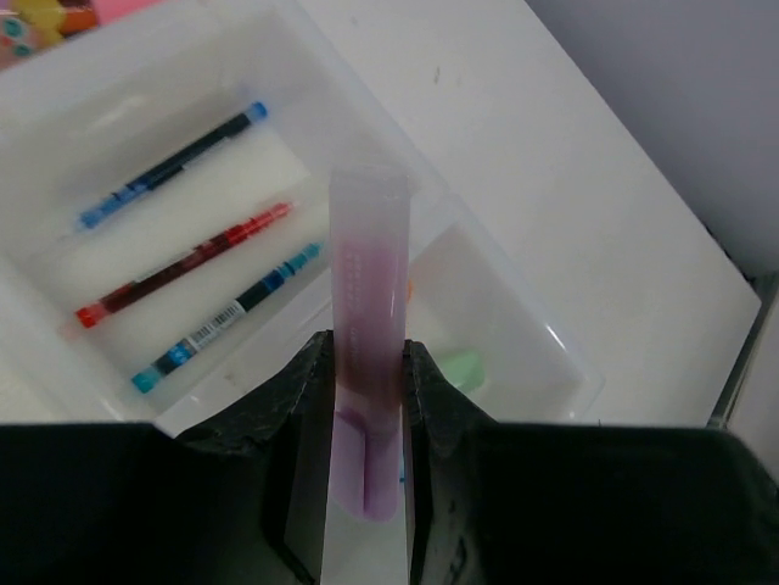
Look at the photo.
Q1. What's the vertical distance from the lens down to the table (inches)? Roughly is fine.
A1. 10

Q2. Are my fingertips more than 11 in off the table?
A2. no

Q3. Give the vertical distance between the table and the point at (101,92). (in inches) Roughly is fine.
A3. 3

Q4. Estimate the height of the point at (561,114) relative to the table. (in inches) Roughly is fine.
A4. 0

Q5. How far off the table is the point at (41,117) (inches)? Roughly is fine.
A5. 3

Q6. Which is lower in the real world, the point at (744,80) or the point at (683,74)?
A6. point at (683,74)

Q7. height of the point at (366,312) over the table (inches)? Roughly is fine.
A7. 5

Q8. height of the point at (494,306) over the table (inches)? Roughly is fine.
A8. 2

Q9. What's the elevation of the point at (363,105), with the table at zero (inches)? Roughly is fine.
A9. 3

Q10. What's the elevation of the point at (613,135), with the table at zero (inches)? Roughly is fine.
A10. 0

